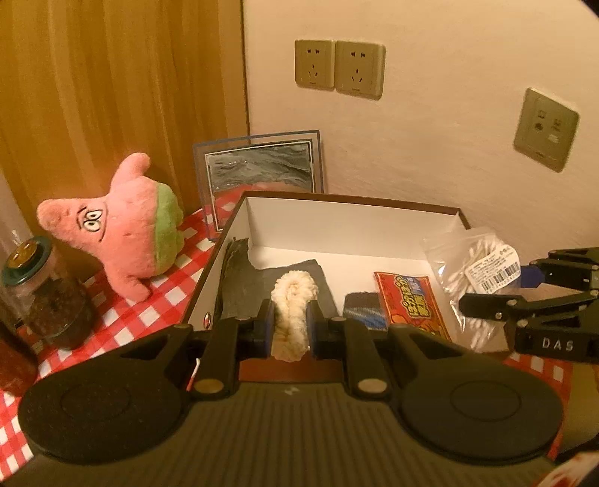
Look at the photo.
The camera sees pixel x=483, y=156 at a depth of 12 inches.
Pixel x=228, y=194 is at a depth of 18 inches.
Between pixel x=420, y=257 and pixel x=284, y=277, the one that comes first in depth is pixel x=284, y=277.
